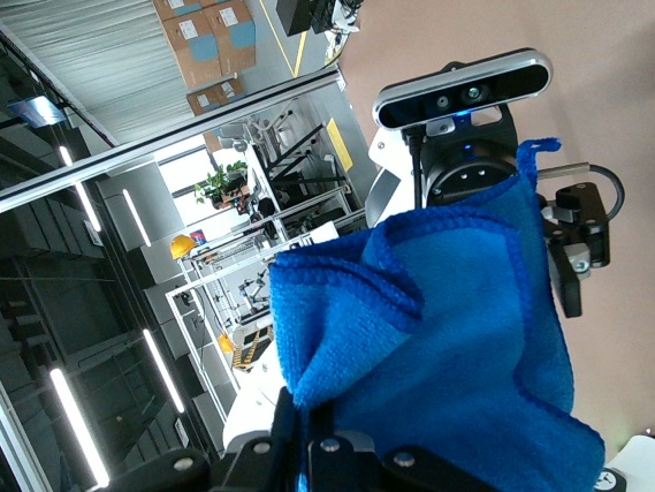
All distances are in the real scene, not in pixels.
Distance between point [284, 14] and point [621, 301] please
104.3 cm
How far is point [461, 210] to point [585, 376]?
77.2 cm
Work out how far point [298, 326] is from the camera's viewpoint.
14.6 cm
